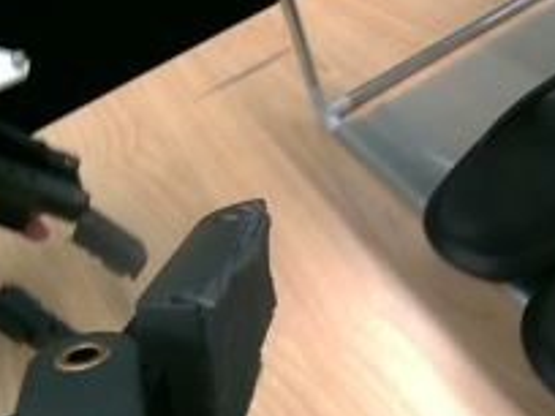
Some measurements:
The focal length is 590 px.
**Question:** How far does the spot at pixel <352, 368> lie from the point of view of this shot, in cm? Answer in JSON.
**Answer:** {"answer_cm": 31.2}

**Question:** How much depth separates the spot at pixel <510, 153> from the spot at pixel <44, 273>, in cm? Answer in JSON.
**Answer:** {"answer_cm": 10.3}

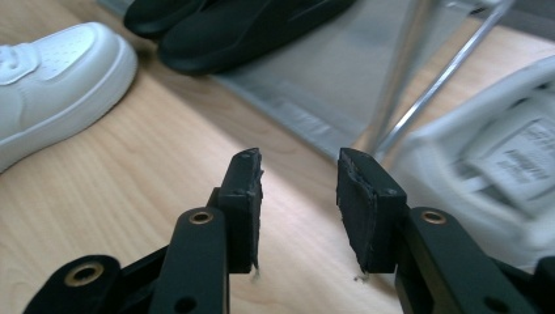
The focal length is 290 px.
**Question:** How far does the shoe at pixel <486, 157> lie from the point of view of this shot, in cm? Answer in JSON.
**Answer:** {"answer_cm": 17.3}

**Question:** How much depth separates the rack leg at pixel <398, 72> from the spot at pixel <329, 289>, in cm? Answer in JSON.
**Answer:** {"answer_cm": 5.9}

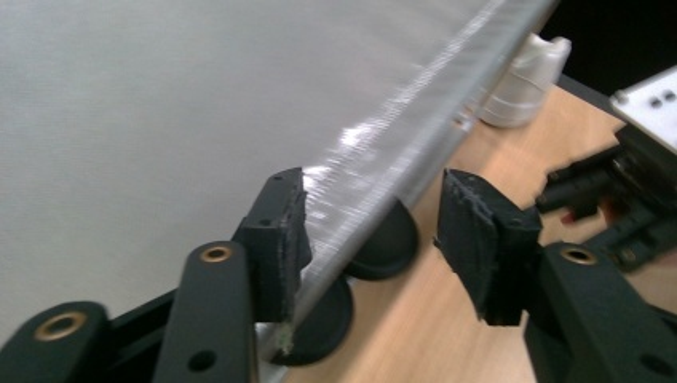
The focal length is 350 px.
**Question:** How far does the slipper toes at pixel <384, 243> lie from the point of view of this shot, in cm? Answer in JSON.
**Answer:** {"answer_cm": 29.5}

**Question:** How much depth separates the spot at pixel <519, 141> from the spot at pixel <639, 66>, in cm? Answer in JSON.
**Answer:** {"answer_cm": 66.0}

